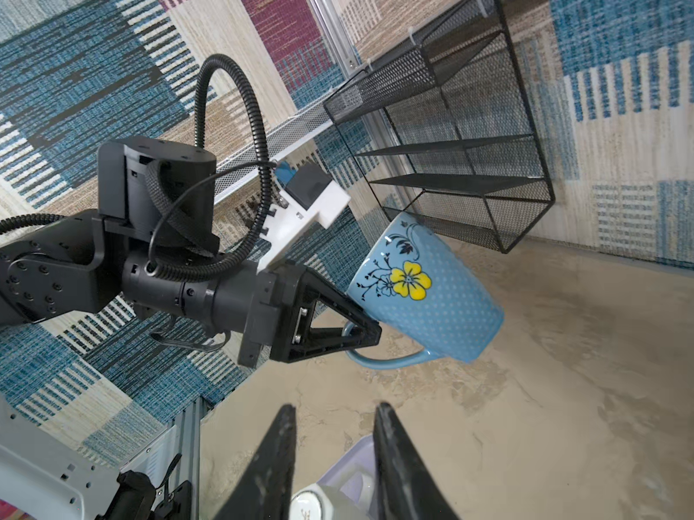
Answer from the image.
| camera range to the spot at (511, 420) (m) | 0.356 |
| the spot at (274, 233) distance from viewpoint (m) | 0.240 |
| camera depth of the spot at (252, 79) (m) | 0.629 |
| depth at the spot at (110, 57) (m) | 0.519 |
| the spot at (530, 303) depth from viewpoint (m) | 0.463 |
| larger camera distance the spot at (97, 261) or the spot at (602, 311) | spot at (602, 311) |
| Euclidean the spot at (97, 261)–the spot at (530, 303) (m) | 0.534 |
